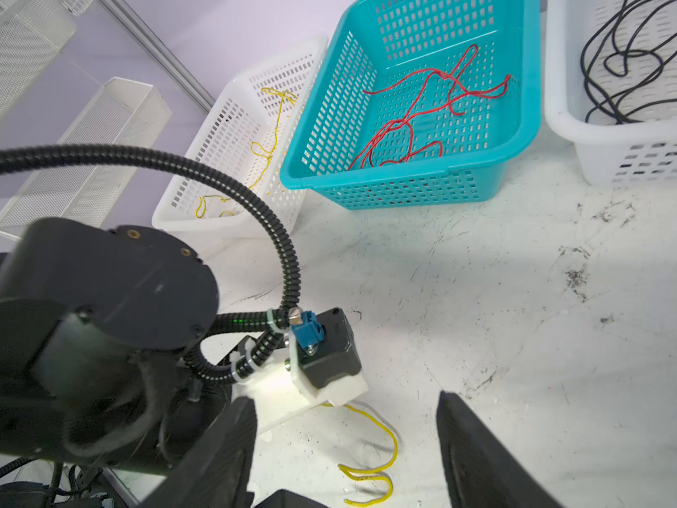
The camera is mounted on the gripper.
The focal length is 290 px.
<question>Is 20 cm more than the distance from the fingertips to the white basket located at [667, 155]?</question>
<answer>No</answer>
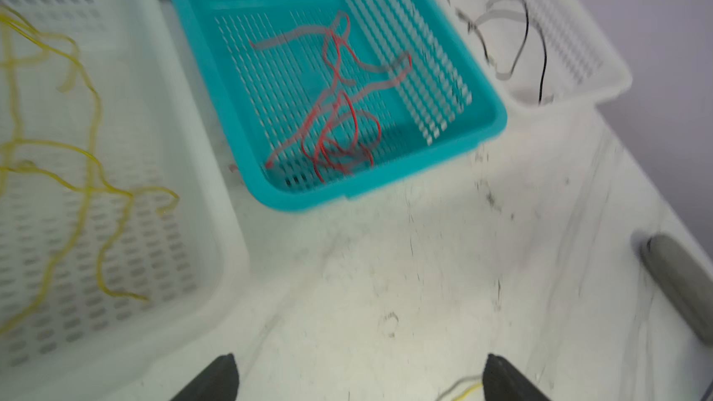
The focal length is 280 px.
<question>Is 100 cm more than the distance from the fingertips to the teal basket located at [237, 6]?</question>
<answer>Yes</answer>
